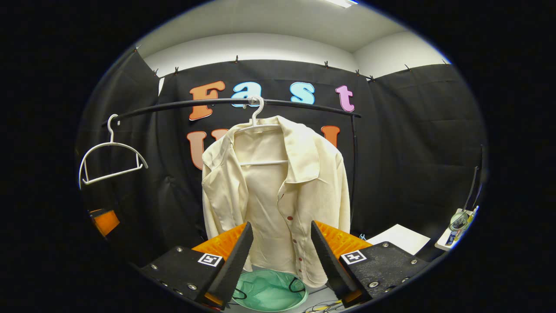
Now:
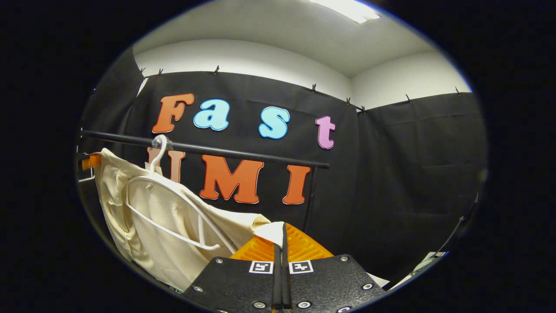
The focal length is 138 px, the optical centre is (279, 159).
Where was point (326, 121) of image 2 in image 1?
[344, 90]
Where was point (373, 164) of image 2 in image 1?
[390, 123]
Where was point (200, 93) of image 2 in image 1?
[229, 79]
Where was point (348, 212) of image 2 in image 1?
[378, 169]
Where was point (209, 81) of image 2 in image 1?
[233, 69]
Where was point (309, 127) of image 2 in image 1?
[331, 95]
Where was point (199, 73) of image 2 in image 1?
[220, 64]
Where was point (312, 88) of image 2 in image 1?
[325, 65]
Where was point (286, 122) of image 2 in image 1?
[312, 93]
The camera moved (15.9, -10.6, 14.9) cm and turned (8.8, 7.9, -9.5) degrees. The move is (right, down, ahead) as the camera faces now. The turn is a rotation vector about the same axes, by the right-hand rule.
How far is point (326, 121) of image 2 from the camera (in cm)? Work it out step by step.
Same point in image 1: (344, 90)
Lens distortion: too large to triangulate
Depth: about 101.4 cm
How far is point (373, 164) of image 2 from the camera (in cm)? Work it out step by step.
Same point in image 1: (390, 123)
Lens distortion: too large to triangulate
Depth: about 96.5 cm
